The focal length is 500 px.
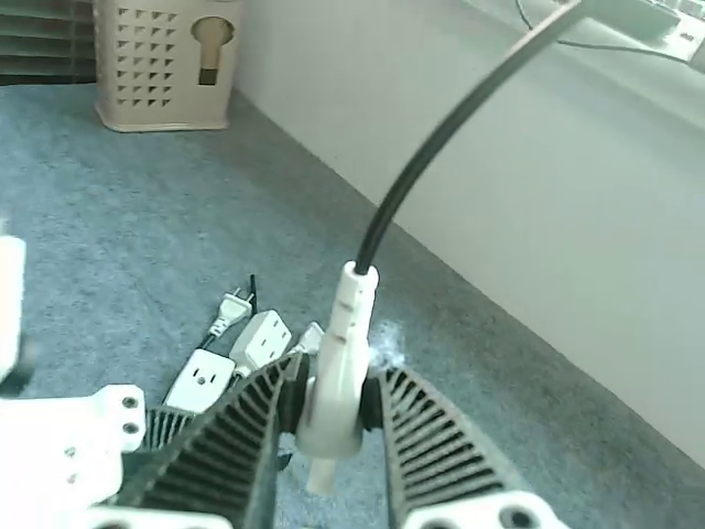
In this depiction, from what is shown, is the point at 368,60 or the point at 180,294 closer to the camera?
the point at 180,294

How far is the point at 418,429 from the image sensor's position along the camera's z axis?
9.7 centimetres

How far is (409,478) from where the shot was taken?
8.4cm

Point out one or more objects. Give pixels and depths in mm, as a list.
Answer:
- white two-prong plug (344, 313): 111 mm

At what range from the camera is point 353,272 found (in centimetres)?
11.0

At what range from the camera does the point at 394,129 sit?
0.560 metres

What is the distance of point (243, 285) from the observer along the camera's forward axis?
16.48 inches

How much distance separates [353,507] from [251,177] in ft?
1.171

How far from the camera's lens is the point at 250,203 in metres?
0.506

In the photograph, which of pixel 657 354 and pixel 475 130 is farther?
pixel 475 130

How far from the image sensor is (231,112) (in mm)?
634

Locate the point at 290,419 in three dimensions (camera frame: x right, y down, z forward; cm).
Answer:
(-1.7, 3.4, 11.0)

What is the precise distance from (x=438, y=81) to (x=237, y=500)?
19.22 inches

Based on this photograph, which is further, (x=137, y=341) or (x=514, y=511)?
(x=137, y=341)

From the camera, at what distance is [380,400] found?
0.110 metres

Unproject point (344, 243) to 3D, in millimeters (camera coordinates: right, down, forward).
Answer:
(-22, -23, 511)

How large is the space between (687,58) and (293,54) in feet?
1.491

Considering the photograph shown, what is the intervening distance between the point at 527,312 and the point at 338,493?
283 millimetres
